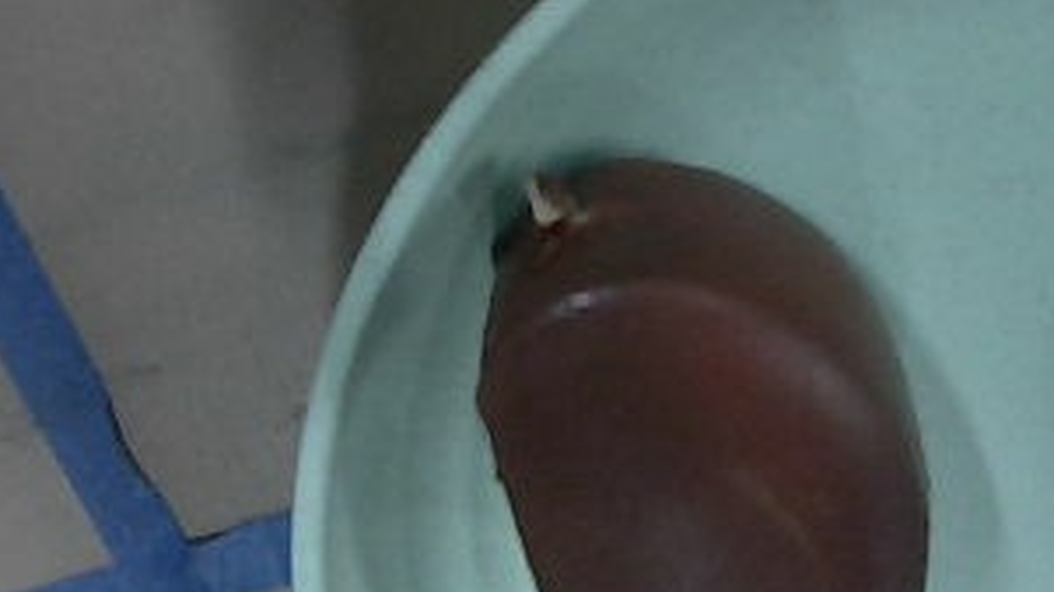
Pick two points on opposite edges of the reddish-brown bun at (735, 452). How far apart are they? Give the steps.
Actual span ≈ 4.0 cm
Opposite edges: (513, 516), (904, 405)
Apparent span = √((904 − 513)² + (516 − 405)²) = 406 px
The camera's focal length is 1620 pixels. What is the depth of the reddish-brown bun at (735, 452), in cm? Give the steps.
Depth = focal length × actual span ÷ apparent span = 1620 × 4.0 ÷ 406 = 16.0 cm
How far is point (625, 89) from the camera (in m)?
0.171
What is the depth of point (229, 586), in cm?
20.5
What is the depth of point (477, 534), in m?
0.192
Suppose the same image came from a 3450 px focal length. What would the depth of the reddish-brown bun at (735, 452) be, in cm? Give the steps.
Depth = focal length × actual span ÷ apparent span = 3450 × 4.0 ÷ 406 = 34.0 cm
